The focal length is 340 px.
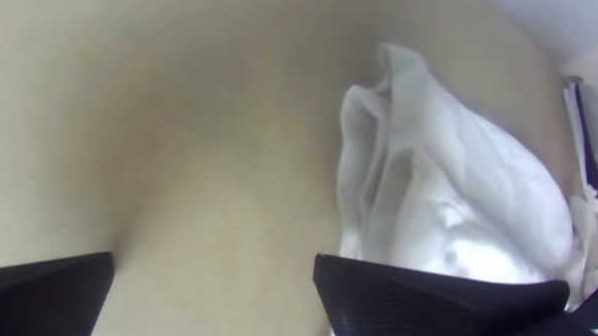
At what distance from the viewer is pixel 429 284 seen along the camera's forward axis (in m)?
0.07

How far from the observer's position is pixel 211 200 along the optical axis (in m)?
0.13

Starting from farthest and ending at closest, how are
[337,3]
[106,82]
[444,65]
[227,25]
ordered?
[444,65], [337,3], [227,25], [106,82]

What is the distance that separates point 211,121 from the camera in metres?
0.14

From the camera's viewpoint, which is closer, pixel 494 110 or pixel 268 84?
pixel 268 84

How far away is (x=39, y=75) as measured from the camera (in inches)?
4.00

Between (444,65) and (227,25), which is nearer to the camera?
(227,25)

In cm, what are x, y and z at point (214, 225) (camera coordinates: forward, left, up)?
(12.6, 3.2, -2.2)

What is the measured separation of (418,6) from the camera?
0.833 ft

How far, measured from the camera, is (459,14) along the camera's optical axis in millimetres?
301

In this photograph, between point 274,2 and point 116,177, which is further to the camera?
point 274,2

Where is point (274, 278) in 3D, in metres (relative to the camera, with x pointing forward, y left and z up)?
(0.134, 0.009, -0.045)

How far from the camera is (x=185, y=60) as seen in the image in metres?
0.14

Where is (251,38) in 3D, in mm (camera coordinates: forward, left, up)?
(156, 21, 62)

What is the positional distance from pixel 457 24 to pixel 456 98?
0.339 ft

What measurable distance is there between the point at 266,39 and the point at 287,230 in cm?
9.1

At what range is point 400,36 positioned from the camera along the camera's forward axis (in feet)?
0.73

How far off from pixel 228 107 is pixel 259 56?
0.109 feet

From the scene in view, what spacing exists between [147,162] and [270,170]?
50 mm

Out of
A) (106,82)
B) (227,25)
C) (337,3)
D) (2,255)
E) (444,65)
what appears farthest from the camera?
(444,65)

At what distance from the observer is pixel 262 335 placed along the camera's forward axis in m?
0.13

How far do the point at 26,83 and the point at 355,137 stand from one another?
0.474ft

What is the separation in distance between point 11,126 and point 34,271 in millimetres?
72
